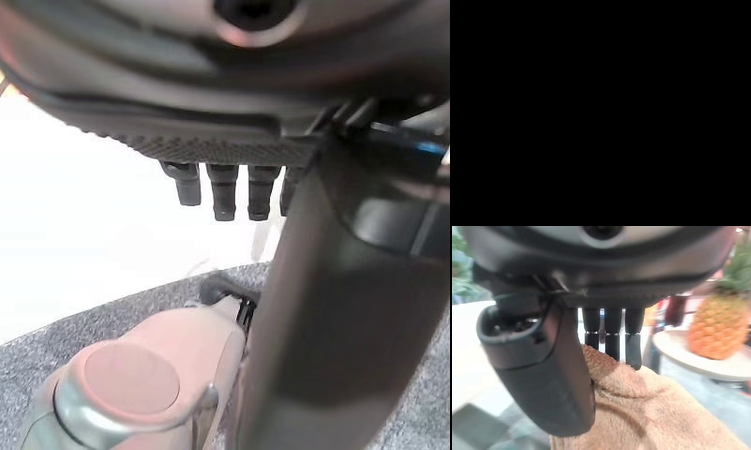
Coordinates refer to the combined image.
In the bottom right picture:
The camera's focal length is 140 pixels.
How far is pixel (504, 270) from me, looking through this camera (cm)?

4.6 centimeters

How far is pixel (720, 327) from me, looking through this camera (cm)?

24.1 centimeters

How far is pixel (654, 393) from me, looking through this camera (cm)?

9.7 centimeters

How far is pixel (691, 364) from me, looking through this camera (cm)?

23.9 centimeters

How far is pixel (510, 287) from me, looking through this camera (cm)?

4.9 centimeters

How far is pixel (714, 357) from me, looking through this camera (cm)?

25.3 centimeters

